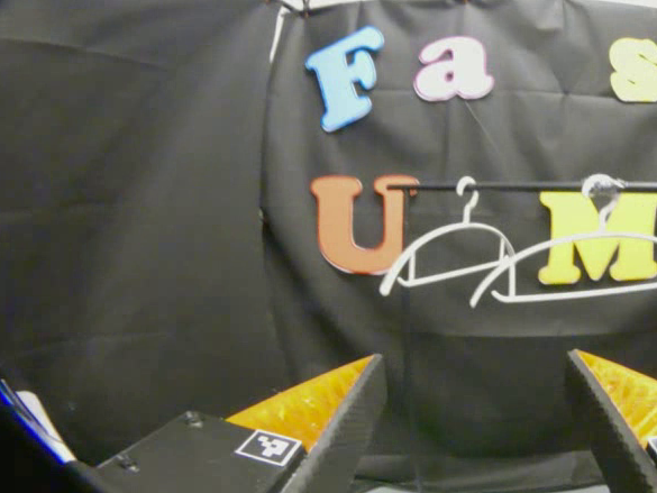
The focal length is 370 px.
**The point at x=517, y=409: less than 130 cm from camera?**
Yep

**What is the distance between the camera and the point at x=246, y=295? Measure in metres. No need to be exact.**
0.95 m

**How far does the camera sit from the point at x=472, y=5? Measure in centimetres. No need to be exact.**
71 cm

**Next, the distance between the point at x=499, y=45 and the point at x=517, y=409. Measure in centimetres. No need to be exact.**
109 cm

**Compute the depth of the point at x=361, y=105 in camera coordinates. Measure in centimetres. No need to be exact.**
87 cm

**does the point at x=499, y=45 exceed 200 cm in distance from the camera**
Nope

